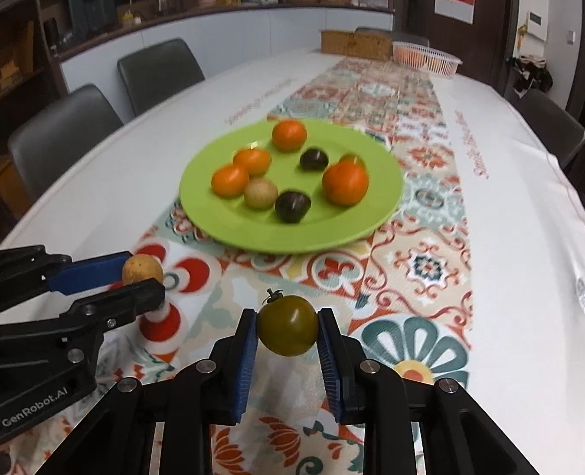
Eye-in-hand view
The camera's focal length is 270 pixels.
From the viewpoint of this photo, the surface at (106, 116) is 0.640 metres away.
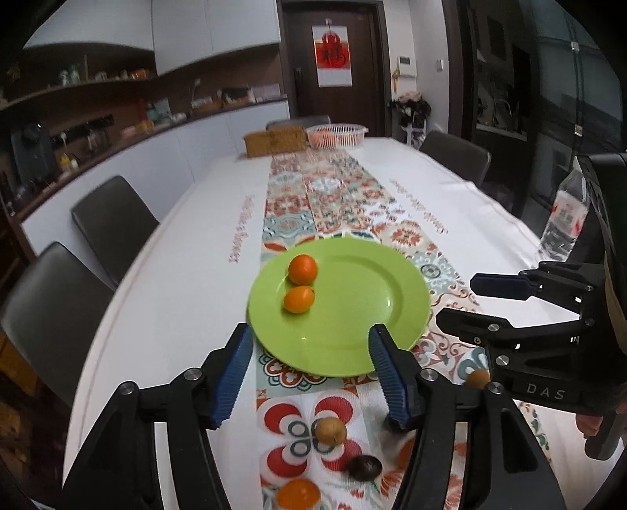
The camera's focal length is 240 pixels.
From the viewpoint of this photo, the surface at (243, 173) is 0.768 metres away.
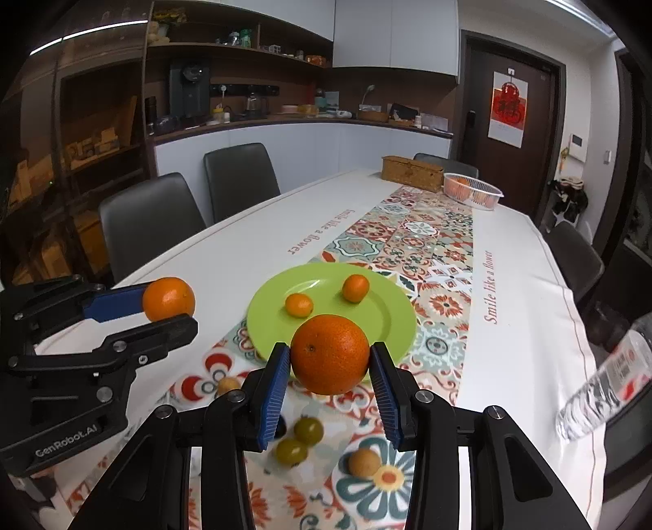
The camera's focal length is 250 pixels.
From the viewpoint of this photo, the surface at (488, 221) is 0.703 metres away.
